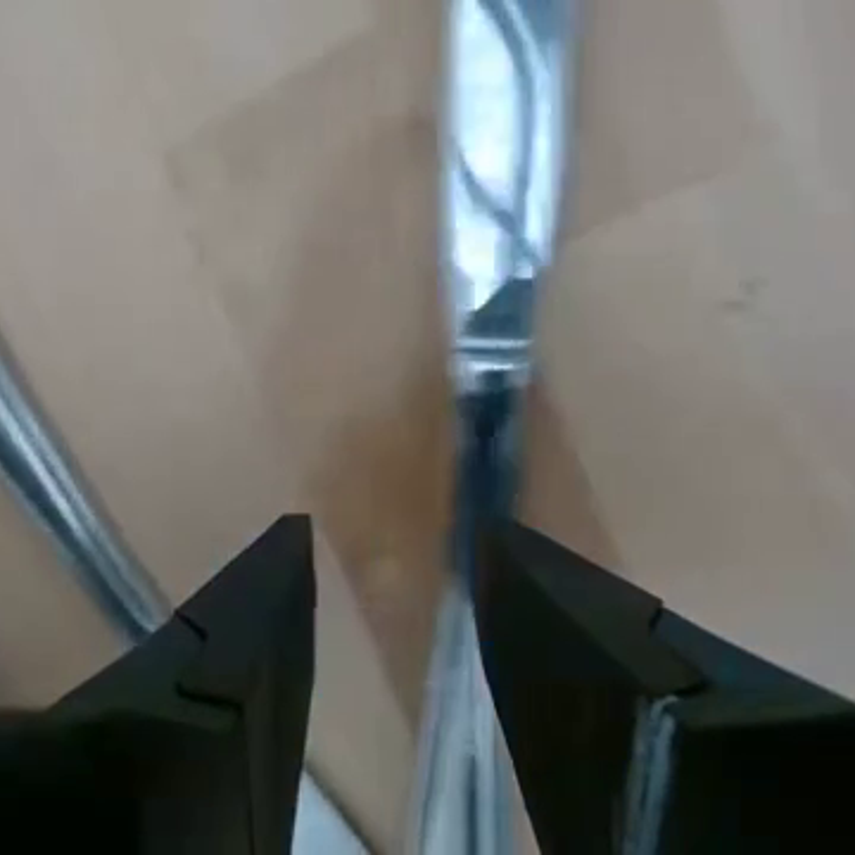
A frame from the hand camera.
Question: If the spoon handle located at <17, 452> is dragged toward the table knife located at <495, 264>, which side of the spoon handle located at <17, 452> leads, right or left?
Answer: right

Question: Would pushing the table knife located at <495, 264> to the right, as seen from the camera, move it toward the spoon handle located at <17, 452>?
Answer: no

